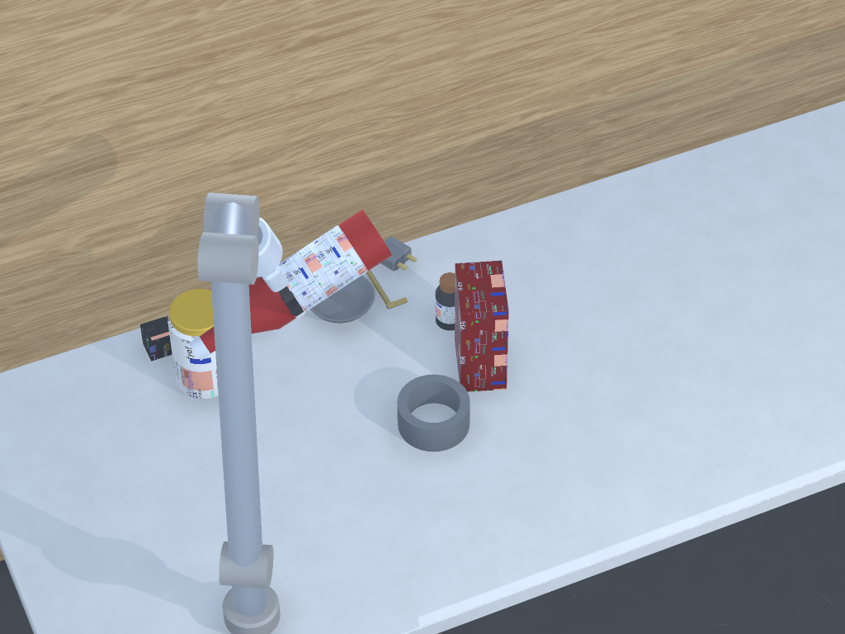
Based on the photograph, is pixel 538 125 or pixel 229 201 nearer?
pixel 229 201

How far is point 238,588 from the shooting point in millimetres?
3070

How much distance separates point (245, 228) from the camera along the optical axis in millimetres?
2860

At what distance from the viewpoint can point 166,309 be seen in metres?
4.017

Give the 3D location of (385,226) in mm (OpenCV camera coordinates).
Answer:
(-64, -158, 4102)

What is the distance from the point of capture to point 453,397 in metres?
3.373

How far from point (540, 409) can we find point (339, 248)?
1.328 ft

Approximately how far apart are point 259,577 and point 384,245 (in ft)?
1.632

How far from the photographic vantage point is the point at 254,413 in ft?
9.480

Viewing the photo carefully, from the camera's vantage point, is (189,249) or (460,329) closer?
(460,329)

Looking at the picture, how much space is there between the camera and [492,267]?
10.979 ft

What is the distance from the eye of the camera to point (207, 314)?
3318 mm

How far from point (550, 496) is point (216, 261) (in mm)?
775

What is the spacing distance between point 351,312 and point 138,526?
48.8cm

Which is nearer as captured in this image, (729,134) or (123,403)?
(123,403)

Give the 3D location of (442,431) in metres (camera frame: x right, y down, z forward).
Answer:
(0.028, 0.161, 3.311)

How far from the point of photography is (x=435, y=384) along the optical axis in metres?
3.370

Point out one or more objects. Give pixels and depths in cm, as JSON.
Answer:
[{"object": "hex key", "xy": [383, 294], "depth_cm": 353.6}, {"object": "box", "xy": [481, 325], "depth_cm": 331.0}]
